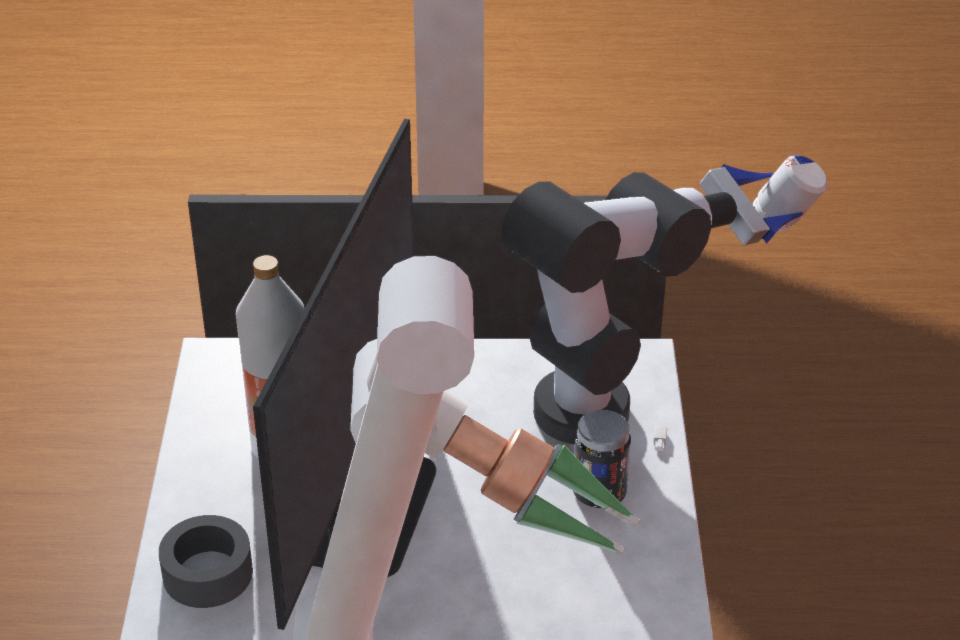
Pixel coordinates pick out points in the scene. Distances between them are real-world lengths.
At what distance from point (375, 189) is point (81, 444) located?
61.76 inches

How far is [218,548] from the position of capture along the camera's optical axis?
217.3cm

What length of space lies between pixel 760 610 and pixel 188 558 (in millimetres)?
1291

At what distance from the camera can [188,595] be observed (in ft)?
6.869

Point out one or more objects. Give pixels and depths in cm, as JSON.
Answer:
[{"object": "monitor", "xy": [323, 386], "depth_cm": 197.1}]

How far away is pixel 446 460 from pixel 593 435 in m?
0.236

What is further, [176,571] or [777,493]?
[777,493]

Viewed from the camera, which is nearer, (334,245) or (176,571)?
(176,571)

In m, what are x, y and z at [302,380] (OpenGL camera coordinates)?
(-0.196, -0.067, -1.884)

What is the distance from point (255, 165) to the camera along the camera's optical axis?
13.733 ft

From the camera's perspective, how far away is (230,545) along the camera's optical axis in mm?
2154

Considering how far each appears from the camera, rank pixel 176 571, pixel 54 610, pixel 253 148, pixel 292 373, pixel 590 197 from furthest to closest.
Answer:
1. pixel 253 148
2. pixel 54 610
3. pixel 590 197
4. pixel 176 571
5. pixel 292 373

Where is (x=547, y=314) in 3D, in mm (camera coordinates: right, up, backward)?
(90, 7, -2279)

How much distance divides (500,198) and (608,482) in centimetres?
58.3

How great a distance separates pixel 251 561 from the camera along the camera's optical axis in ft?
7.013

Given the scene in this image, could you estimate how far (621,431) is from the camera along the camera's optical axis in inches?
85.83

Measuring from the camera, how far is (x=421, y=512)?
223.0 cm

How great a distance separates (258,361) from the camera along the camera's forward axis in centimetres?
218.6
